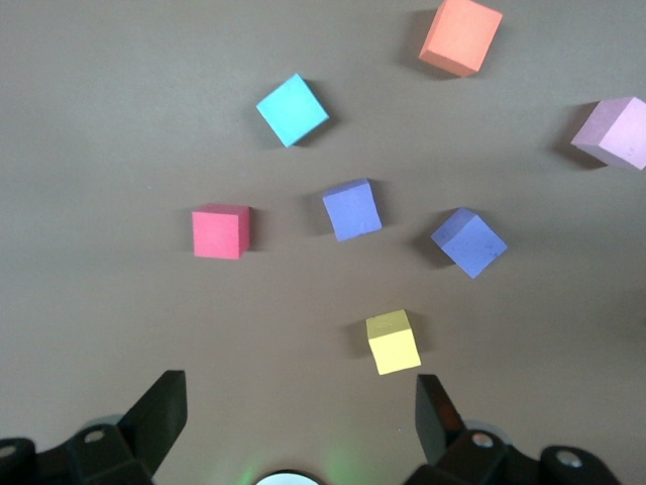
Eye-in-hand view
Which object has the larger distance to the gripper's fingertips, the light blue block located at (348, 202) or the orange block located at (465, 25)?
The orange block
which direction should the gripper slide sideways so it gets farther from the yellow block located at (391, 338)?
Left
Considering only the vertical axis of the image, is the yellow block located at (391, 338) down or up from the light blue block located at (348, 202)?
Down
